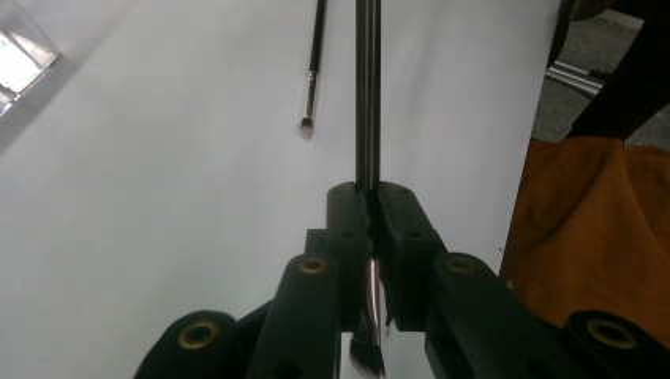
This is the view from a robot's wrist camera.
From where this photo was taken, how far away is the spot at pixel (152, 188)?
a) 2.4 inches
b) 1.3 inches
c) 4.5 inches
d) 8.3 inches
d)
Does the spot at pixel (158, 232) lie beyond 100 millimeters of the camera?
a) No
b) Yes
b)
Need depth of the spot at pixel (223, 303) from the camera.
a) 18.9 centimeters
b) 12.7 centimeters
a)
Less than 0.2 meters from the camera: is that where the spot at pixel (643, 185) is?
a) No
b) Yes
a)
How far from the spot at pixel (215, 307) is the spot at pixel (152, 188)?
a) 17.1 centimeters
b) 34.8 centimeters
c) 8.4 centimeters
c)
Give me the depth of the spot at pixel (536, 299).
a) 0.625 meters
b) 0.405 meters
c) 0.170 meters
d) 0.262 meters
d)
